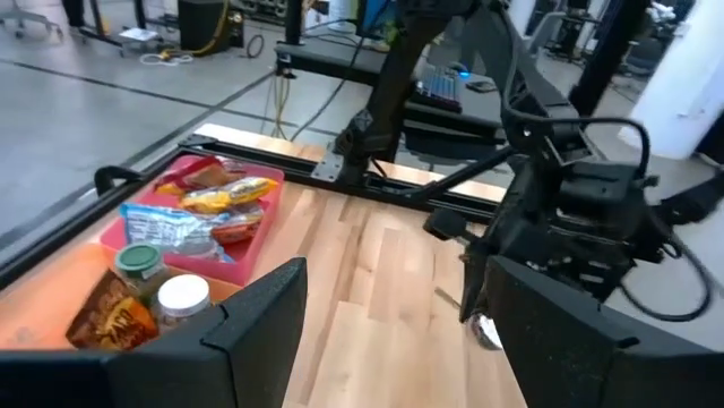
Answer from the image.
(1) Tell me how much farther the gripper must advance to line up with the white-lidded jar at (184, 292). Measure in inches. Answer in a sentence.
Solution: Only counting the approach direction, the white-lidded jar at (184, 292) is forward of the fingertip plane by 8 inches.
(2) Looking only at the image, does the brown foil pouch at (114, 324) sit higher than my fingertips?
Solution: No.
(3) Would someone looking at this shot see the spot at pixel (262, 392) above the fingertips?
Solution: No.
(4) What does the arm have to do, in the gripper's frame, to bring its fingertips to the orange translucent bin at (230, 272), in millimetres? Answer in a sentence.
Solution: The fingertips will meet the orange translucent bin at (230, 272) after a gripper-frame move of 194 millimetres to the left, 196 millimetres down and 337 millimetres forward.
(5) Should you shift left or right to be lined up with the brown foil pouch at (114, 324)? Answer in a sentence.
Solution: With respect to the fingers, the brown foil pouch at (114, 324) is located on the left.
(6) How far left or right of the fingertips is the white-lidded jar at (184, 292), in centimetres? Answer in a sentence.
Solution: The lateral move that lines the hand up with the white-lidded jar at (184, 292) is 19 centimetres to the left.
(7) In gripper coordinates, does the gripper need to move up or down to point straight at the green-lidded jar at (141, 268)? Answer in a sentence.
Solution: For pointing at the green-lidded jar at (141, 268), the required vertical shift in the gripper's own frame is down.
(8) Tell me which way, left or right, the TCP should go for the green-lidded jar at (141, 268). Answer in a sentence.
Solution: Horizontally, the green-lidded jar at (141, 268) is offset from the gripper to the left.
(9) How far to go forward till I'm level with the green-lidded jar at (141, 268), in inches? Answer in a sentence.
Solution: The green-lidded jar at (141, 268) lies ahead of the gripper tips, along the gripper axis, by 9 inches.
